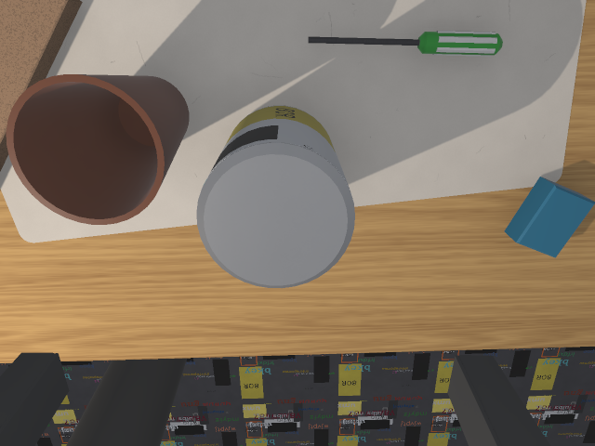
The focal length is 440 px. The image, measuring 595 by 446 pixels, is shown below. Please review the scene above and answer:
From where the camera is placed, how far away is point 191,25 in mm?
266

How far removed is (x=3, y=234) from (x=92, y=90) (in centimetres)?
16.0

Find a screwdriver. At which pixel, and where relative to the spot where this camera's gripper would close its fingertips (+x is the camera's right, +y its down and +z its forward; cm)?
(434, 43), offset (9.2, -14.5, 15.0)

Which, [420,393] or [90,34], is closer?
[90,34]

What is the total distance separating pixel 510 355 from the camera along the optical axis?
56.65 inches

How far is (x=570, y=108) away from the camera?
0.290 meters

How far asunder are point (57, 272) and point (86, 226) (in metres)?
0.049

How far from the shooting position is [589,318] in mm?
361

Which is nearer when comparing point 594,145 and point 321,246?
point 321,246

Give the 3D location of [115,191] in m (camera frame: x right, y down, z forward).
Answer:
(-0.096, -0.016, 0.231)

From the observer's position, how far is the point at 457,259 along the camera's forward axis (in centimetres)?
33.6

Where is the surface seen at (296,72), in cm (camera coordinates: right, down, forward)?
(-0.1, -9.6, 27.8)

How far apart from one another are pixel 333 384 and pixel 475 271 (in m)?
1.243

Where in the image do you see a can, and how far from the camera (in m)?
(276, 201), 0.195 m

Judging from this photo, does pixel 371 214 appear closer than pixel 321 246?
No

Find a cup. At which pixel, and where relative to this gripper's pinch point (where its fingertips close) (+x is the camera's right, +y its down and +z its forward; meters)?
[96,143], offset (-0.107, -0.084, 0.143)

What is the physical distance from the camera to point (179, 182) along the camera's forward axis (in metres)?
0.306

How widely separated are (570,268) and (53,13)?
1.293 ft

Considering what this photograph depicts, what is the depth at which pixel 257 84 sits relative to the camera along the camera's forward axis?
0.280 metres

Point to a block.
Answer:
(548, 217)

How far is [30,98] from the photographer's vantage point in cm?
18.4
